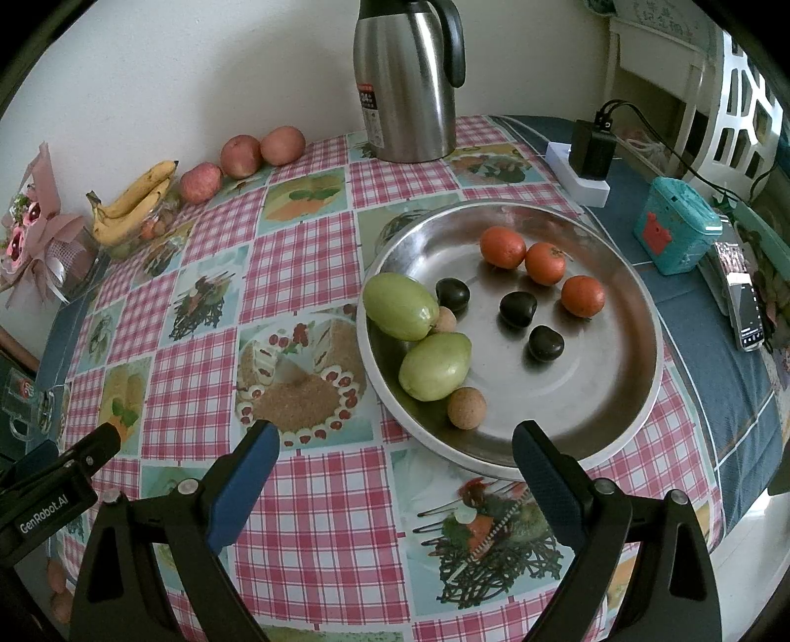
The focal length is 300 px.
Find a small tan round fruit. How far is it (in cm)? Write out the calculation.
Location: (465, 408)
Edges: (466, 387), (466, 430)
Apparent size = 430 − 387 = 43 px
True size ≈ 2.7 cm
Depth = focal length × true size ÷ apparent size = 300 × 2.7 ÷ 43 = 18.8 cm
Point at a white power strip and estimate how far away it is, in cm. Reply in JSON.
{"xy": [581, 184], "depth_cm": 26.4}
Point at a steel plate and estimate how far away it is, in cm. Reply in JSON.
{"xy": [593, 395], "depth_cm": 18.4}
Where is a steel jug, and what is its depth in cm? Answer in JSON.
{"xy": [405, 84], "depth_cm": 26.1}
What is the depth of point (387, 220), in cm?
29.9
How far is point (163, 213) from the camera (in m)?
0.373
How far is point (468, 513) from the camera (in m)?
0.162
